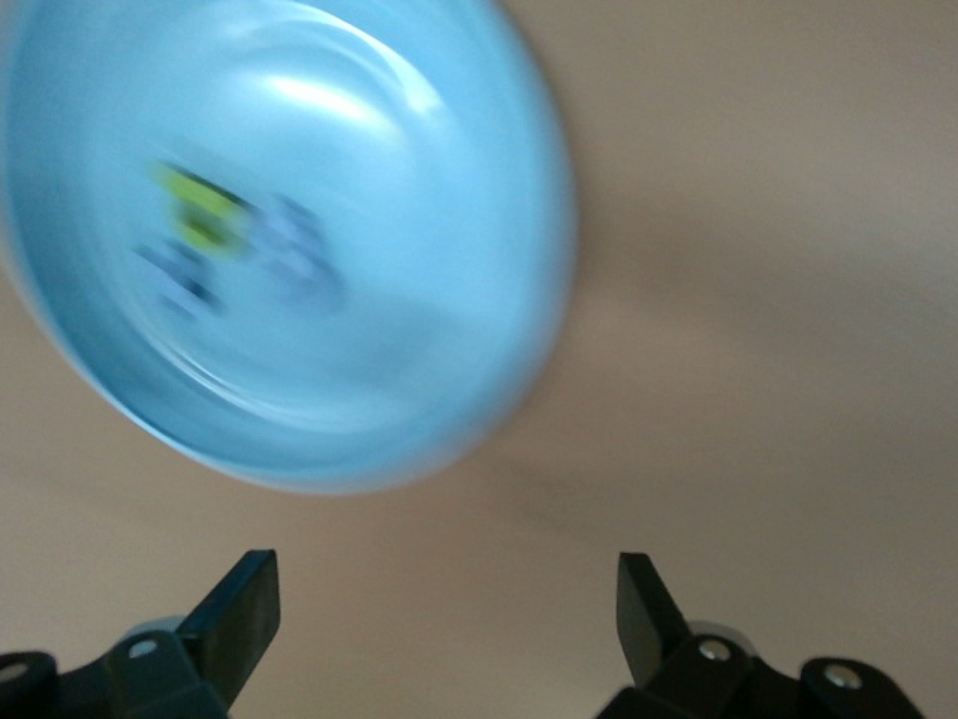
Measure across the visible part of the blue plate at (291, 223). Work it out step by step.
Real span ≈ 20.1 cm
Edges: (9, 246), (572, 246)
Span in the image = 572 − 9 = 563 px
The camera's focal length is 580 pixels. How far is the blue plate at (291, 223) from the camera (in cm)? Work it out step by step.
Depth = focal length × real span / span in the image = 580 × 20.1 / 563 = 20.7 cm
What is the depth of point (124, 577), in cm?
29.4
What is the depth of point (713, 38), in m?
0.176
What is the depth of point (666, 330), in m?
0.211
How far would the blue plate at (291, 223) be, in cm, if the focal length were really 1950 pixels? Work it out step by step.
Depth = focal length × real span / span in the image = 1950 × 20.1 / 563 = 69.6 cm
